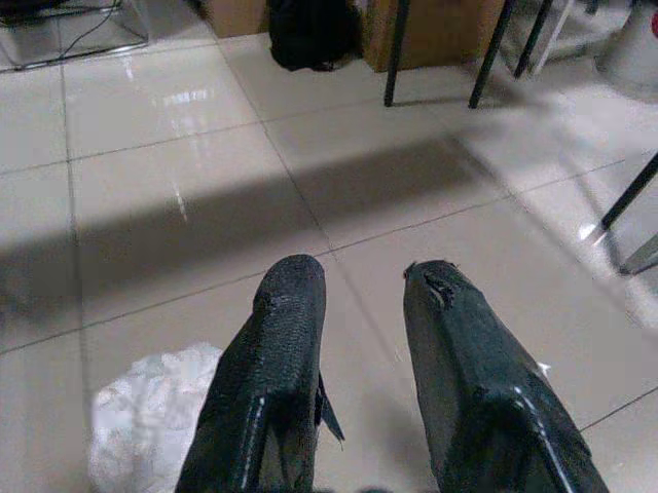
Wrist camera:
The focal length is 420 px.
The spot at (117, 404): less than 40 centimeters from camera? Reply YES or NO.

NO

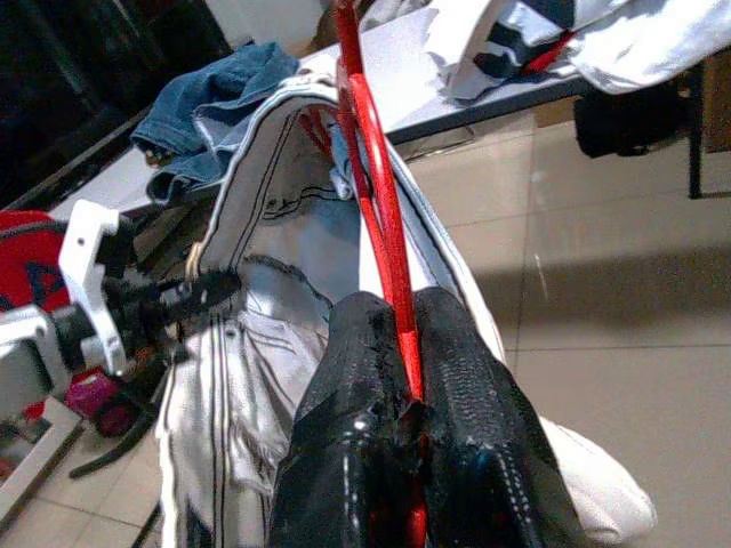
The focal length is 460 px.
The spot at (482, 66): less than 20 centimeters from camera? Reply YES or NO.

NO

